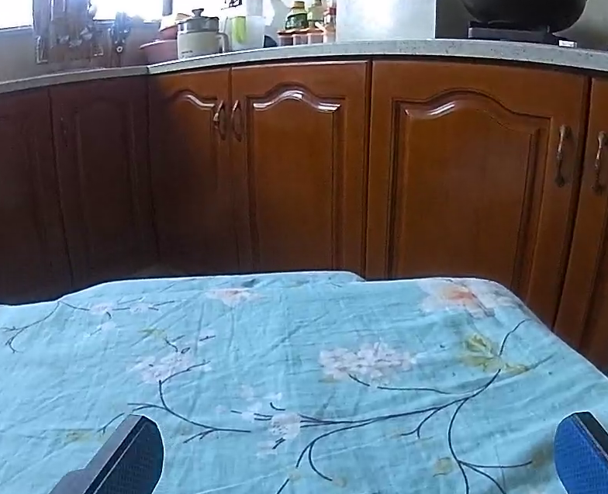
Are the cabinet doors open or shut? The cabinet doors are shut.
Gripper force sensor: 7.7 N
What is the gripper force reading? The gripper force reading is 7.7 N.
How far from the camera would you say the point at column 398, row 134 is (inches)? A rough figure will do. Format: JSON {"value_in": 37}
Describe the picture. A light blue floral cloth covers a surface in front of brown wooden kitchen cabinets, with various items on the countertop above and two gripper fingertips at the bottom edge.
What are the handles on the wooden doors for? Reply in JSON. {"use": "pulling the doors open and shut"}
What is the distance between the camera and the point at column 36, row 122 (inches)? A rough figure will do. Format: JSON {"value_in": 49}
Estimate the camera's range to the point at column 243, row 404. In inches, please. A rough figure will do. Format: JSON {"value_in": 12}
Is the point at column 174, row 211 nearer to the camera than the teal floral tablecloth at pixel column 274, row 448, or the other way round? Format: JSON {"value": "teal floral tablecloth at pixel column 274, row 448"}
